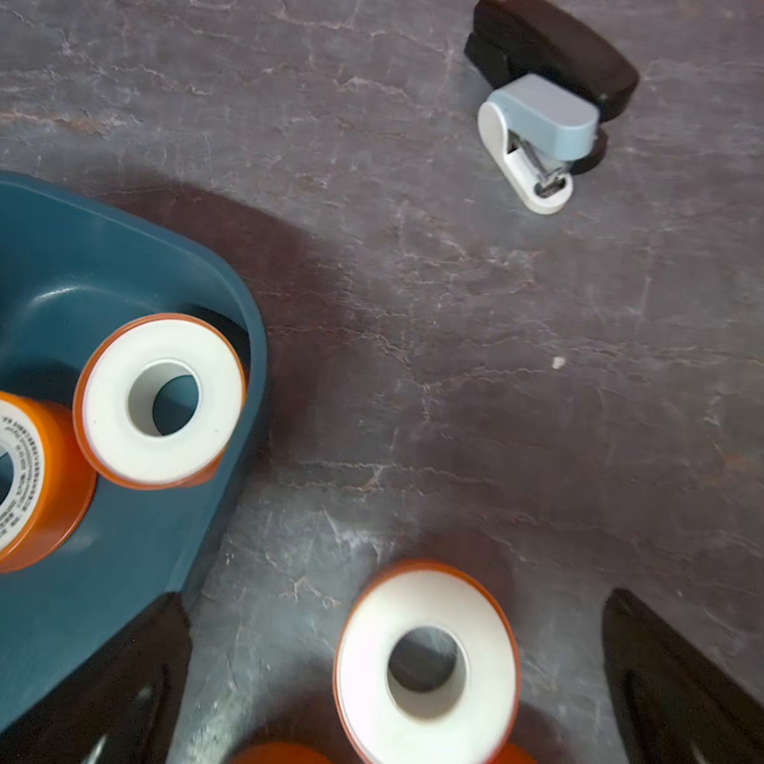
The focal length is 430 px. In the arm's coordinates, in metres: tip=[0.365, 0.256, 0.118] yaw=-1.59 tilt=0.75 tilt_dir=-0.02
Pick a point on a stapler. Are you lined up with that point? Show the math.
Stapler: at (530, 38)
Going straight down, the gripper lands at: (390, 570)
Gap right in the image ≈ 0.071 m
Gap up in the image ≈ 0.240 m
Image right, in the arm's axes = (cos(yaw), sin(yaw)) = (cos(-1.59), sin(-1.59)) = (-0.019, -1.000)
Image up, in the arm's axes = (-sin(yaw), cos(yaw)) = (1.000, -0.019)
Move = gap right · image right + gap up · image up = 0.071 · (-0.019, -1.000) + 0.240 · (1.000, -0.019) = (0.239, -0.076) m
Goal = tip + move = (0.365, 0.256) + (0.239, -0.076) = (0.604, 0.180) m
Distance to move = √(0.239² + (-0.076)²) = 0.251 m
Lined up (within 0.02 m)? 0.251 ≥ 0.02, so no
